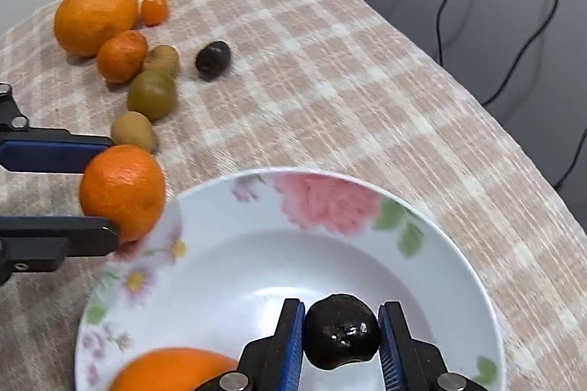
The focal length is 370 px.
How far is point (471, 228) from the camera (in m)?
0.196
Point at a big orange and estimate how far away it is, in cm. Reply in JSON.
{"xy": [165, 374], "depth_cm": 10.2}
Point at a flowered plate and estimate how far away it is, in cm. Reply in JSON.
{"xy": [239, 243], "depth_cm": 16.5}
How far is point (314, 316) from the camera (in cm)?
11.6
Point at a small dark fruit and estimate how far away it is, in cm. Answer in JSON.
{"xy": [342, 333], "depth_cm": 11.0}
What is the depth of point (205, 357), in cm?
11.6
